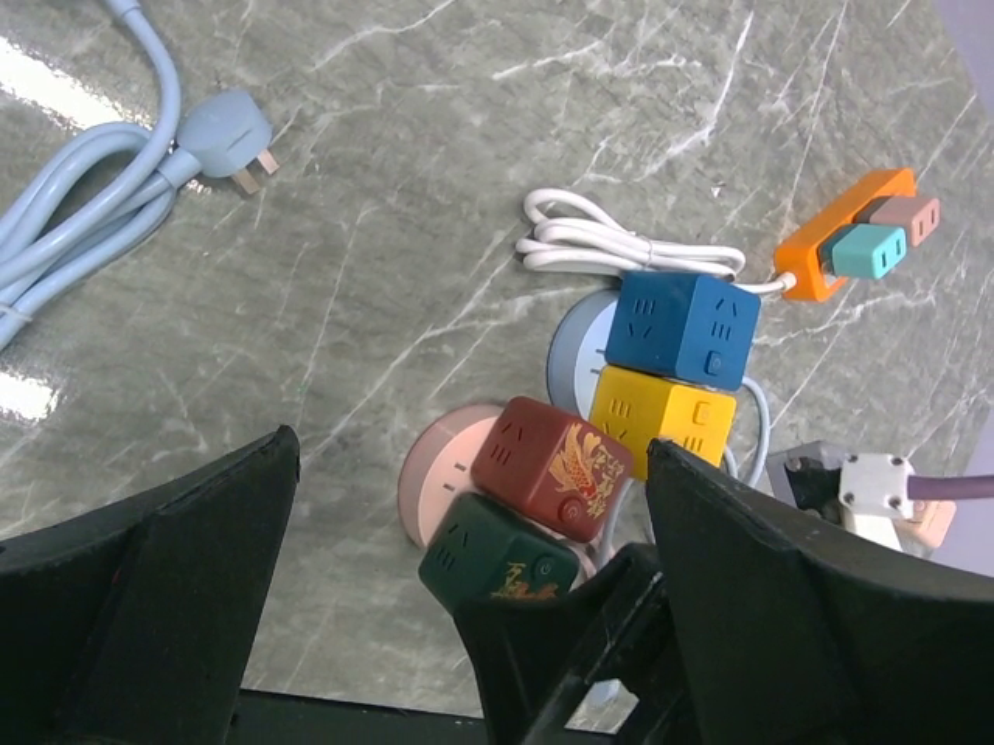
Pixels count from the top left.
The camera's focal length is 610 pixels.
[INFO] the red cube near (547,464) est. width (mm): 74
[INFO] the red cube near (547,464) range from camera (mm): 297
